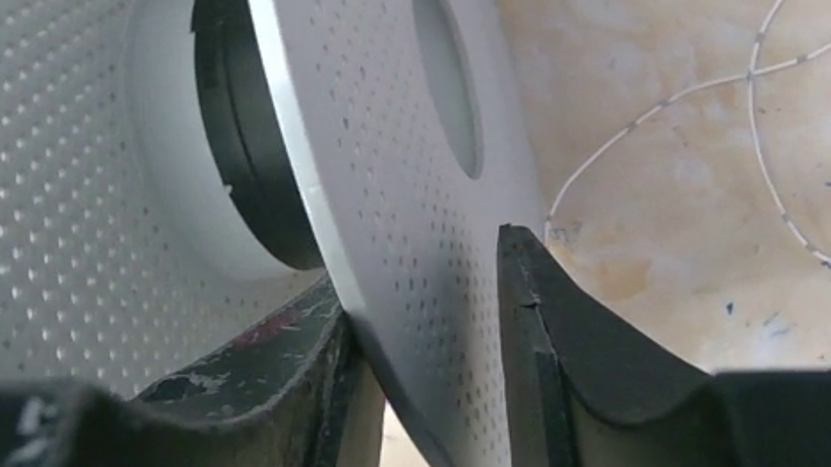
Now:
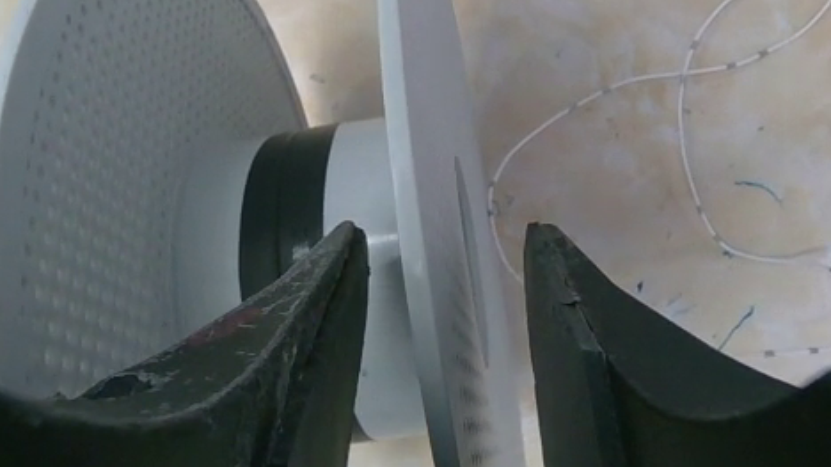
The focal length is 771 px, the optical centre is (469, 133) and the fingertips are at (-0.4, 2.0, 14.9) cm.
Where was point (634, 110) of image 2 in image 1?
[702, 116]
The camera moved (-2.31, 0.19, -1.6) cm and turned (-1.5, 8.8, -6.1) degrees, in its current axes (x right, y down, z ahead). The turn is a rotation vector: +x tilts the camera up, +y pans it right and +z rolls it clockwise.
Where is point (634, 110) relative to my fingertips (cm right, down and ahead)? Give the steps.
Same point in image 1: (702, 116)
Lens distortion: small
With the camera's turn undone = (702, 116) rotated by (1.5, -8.8, 6.1) degrees = (579, 115)
Parallax in x = 579 - 634 = -55 px
Pixels from centre = 579 - 469 = 110 px
Depth = (focal length * move right - pixels from centre * move ahead) / parallax = (771 * (-2.31) - 110 * (-1.6)) / (-55) = (-1781.01 - (-176)) / (-55) = -1605.01 / (-55) = 29.2 cm
Right of the camera = (x - centre x) * depth / focal length = (634 - 469) * 29.2 / 771 = 6.2 cm
Down from the camera = (y - centre y) * depth / focal length = (110 - 133) * 29.2 / 771 = -0.9 cm
From the fingertips = (right, down, depth) - fingertips = (6.2, -0.9, 29.2) - (-0.4, 2.0, 14.9) = (6.6, -2.9, 14.3) cm
Between the fingers? no
